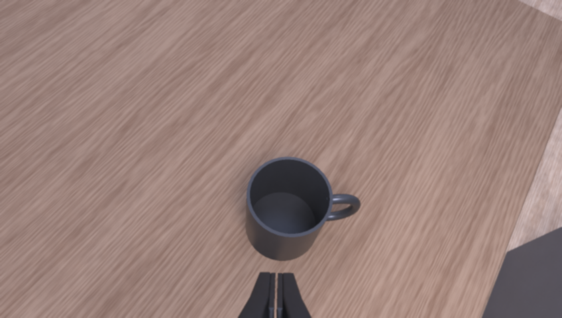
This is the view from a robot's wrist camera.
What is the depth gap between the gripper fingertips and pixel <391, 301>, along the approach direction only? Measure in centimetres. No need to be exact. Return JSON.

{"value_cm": 27}

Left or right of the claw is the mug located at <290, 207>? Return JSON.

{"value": "right"}

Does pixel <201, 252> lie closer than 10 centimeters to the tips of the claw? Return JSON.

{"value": false}

